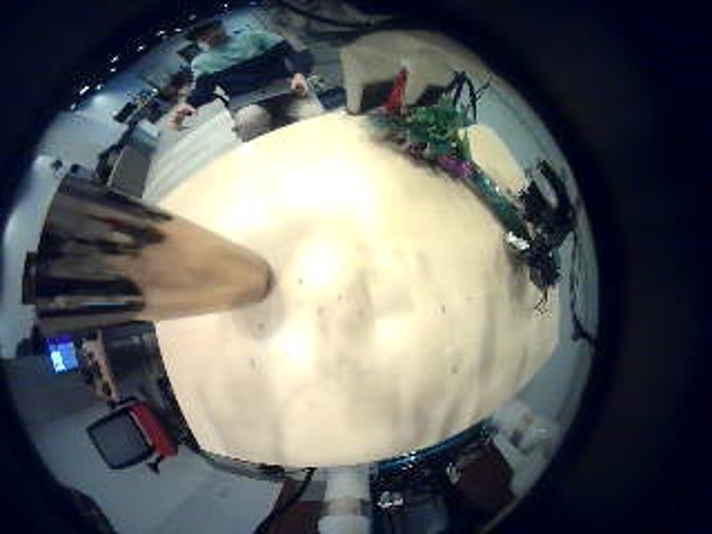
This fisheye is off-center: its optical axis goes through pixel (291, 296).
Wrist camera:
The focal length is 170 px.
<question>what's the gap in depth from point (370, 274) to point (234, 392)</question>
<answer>6.3 centimetres.</answer>
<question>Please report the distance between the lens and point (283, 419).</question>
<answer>27.8 centimetres.</answer>
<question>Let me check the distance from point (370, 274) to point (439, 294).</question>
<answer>12.2 centimetres.</answer>
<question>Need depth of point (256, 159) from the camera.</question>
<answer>29.1 centimetres.</answer>
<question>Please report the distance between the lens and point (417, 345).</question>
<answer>22.1 centimetres.</answer>
